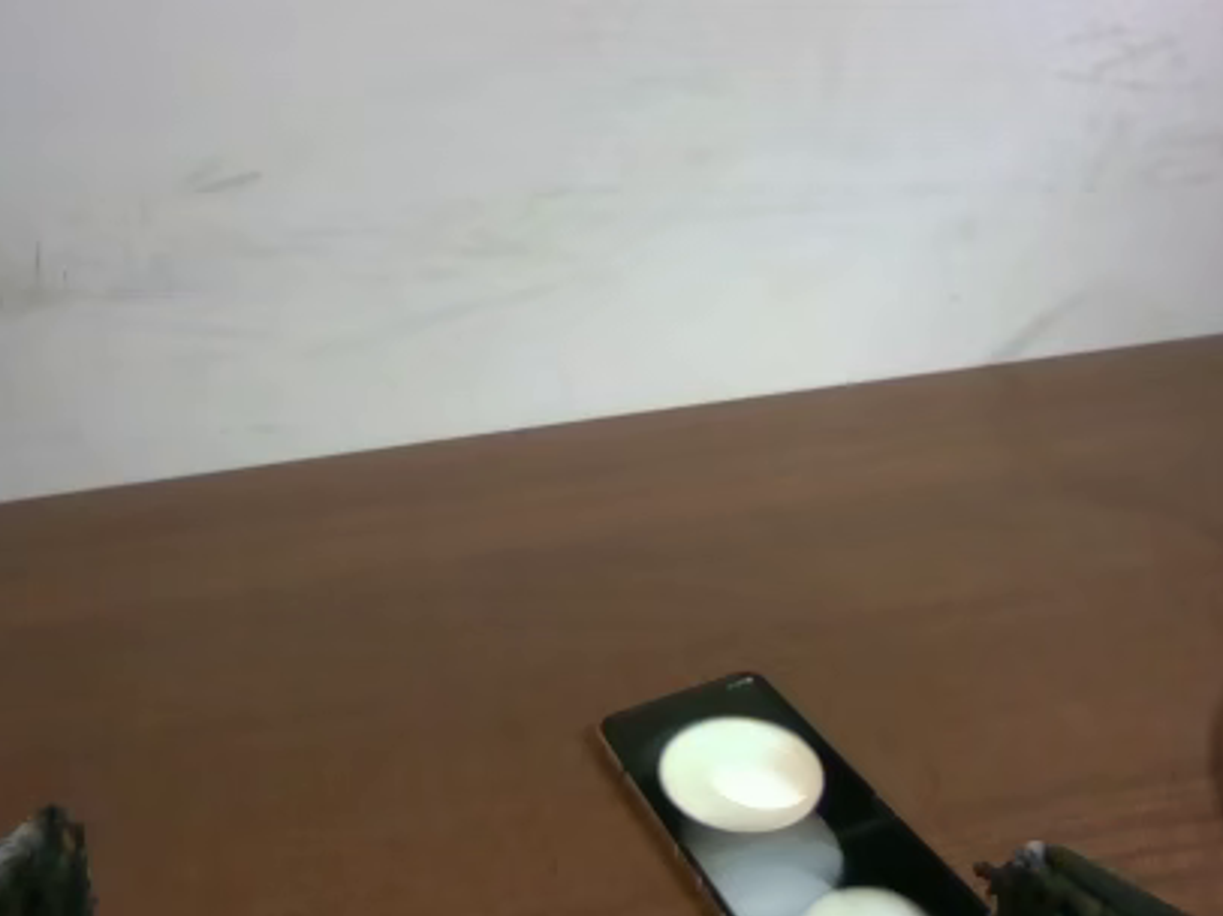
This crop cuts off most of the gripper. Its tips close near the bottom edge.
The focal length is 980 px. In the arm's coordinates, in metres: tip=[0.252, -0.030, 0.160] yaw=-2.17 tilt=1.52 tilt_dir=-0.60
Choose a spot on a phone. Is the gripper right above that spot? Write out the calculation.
Phone: pixel (784, 878)
Spot straight below the gripper: below the image
Offset right in the image ≈ 0.056 m
Offset up in the image ≈ 0.145 m
Image right, in the arm's axes = (cos(yaw), sin(yaw)) = (cos(-2.17), sin(-2.17)) = (-0.564, -0.826)
Image up, in the arm's axes = (-sin(yaw), cos(yaw)) = (0.826, -0.564)
Move = offset right × image right + offset up × image up = 0.056 × (-0.564, -0.826) + 0.145 × (0.826, -0.564) = (0.088, -0.128) m
Target = tip + move = (0.252, -0.030) + (0.088, -0.128) = (0.340, -0.158) m
Distance to move = √(0.088² + (-0.128)²) = 0.155 m
Lined up (within 0.02 m)? 0.155 ≥ 0.02, so no
